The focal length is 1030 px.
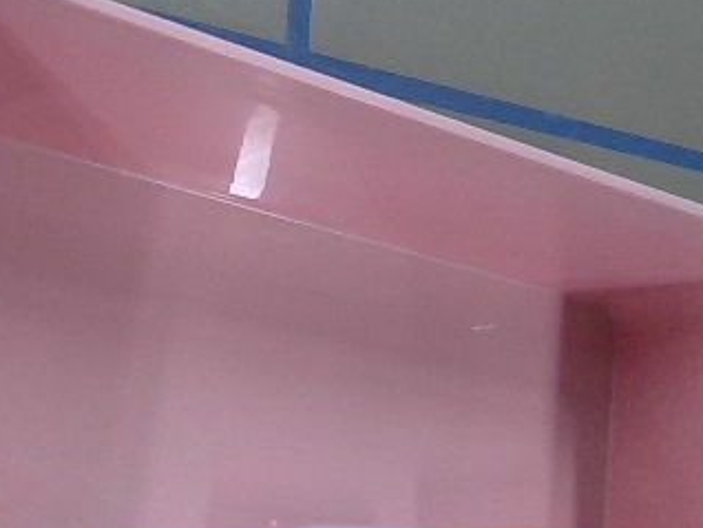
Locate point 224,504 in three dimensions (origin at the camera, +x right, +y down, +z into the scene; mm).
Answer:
(-43, 81, 348)

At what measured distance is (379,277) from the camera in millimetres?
391

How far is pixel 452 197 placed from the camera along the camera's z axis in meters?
0.340

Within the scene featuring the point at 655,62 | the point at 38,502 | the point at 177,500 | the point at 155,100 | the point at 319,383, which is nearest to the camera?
the point at 155,100

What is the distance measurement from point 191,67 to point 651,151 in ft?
0.920

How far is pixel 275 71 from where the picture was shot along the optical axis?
0.263 m

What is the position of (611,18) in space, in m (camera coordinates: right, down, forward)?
(0.119, -0.113, 0.479)

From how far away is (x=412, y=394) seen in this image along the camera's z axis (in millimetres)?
392

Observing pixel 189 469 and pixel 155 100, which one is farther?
pixel 189 469

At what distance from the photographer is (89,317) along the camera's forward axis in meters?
0.331

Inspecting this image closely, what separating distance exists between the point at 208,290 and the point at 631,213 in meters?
0.142

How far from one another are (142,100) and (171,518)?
140mm

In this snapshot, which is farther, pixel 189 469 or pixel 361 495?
pixel 361 495

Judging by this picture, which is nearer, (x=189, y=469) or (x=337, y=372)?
(x=189, y=469)

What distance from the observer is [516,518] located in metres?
0.410

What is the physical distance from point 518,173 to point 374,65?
112mm

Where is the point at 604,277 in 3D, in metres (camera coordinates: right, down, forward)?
(0.098, 0.005, 0.411)

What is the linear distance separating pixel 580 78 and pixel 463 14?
6.6 centimetres

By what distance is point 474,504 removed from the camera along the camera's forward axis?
0.401m

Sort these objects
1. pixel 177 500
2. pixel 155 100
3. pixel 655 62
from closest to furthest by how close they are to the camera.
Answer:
1. pixel 155 100
2. pixel 177 500
3. pixel 655 62

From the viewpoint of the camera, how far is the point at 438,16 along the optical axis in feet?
1.400

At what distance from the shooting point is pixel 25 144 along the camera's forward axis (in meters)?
0.324

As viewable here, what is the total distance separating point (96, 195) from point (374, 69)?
0.423 ft
